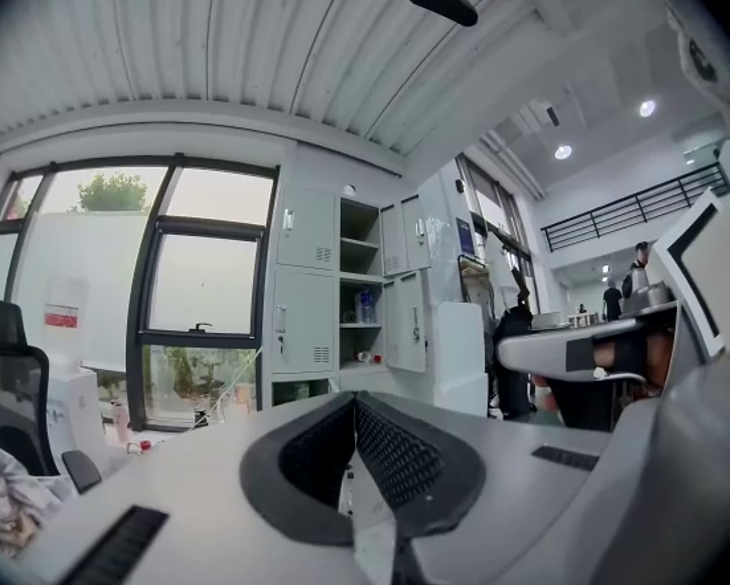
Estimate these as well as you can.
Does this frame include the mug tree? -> nope
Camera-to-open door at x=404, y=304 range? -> 90 centimetres
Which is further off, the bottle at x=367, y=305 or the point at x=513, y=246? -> the point at x=513, y=246
